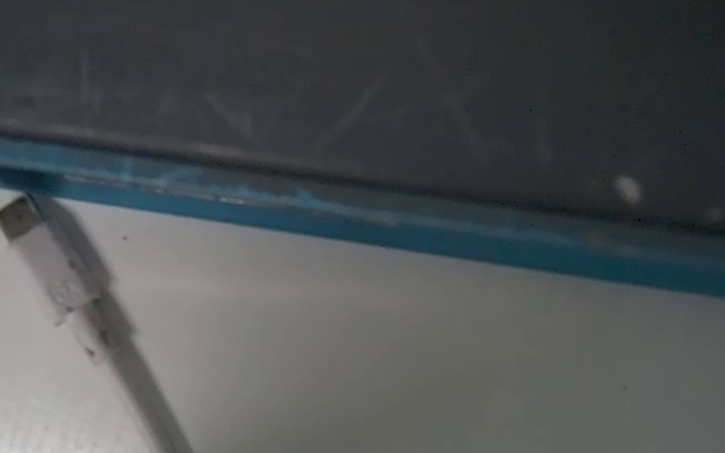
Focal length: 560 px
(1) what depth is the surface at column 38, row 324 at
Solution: 10.0 centimeters
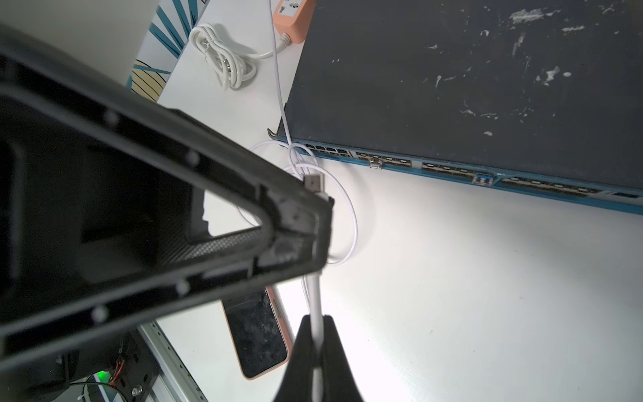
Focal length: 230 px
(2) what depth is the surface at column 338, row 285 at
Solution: 25.8 centimeters
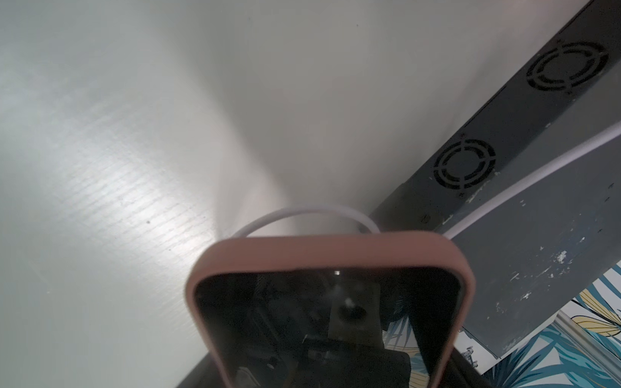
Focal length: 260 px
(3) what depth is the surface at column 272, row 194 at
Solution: 15.2 centimeters
